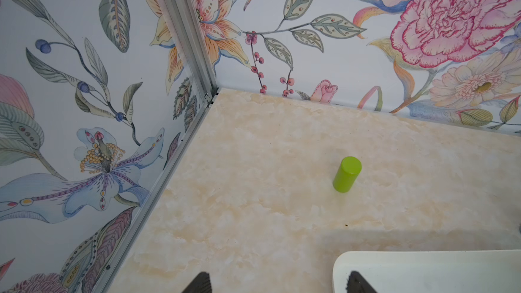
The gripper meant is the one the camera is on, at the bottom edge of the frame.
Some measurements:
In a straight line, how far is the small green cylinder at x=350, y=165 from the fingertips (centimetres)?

roughly 22.4 centimetres

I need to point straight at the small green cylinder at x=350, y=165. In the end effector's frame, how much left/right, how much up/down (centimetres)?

right: 10.2 centimetres, down: 3.6 centimetres

